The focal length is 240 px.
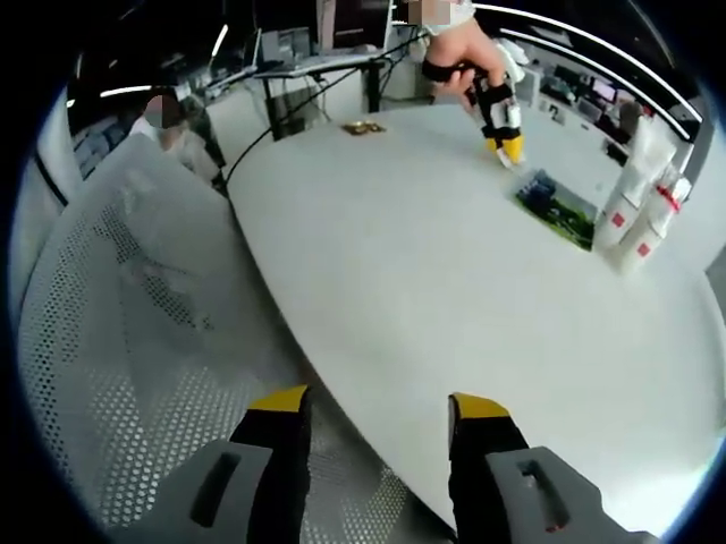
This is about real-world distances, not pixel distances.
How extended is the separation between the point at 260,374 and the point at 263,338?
2.9cm

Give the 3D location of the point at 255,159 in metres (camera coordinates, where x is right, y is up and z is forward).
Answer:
(-0.195, 0.200, 0.311)

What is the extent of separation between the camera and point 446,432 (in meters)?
0.119

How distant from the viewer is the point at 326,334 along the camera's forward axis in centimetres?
15.5

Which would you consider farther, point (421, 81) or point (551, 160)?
point (421, 81)

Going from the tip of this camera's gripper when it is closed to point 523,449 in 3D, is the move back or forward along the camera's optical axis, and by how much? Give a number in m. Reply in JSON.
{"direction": "back", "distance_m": 0.074}

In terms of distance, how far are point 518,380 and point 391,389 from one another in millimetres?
87

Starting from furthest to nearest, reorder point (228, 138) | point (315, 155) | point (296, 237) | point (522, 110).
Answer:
point (228, 138) > point (522, 110) > point (315, 155) > point (296, 237)

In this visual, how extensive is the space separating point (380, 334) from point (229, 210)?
0.241 meters

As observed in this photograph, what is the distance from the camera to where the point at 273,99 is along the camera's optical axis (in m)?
1.074

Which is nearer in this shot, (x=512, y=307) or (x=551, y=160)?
(x=512, y=307)

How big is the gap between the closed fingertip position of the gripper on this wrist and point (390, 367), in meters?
0.016

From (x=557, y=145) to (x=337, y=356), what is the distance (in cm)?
68.8

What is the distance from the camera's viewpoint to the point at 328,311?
16.5cm

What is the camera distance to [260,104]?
1066 millimetres

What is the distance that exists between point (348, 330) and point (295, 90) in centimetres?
174.1

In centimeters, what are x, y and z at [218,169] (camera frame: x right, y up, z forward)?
(-115.3, 82.9, 131.4)

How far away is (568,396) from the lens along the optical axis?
0.121 metres

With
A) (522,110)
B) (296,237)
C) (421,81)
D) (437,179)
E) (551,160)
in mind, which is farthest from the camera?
(421,81)

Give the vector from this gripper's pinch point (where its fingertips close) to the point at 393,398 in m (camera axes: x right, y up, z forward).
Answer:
(-0.002, -0.013, 0.005)

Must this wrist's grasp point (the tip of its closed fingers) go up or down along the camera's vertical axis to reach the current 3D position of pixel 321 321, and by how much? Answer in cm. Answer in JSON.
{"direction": "up", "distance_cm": 3.0}

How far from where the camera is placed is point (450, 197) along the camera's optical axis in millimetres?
239

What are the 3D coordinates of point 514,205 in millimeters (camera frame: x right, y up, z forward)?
(159, 91, 237)

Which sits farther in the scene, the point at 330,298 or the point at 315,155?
the point at 315,155

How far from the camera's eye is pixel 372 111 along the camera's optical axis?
642 mm

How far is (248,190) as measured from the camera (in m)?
0.257

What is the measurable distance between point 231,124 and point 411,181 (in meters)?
1.525
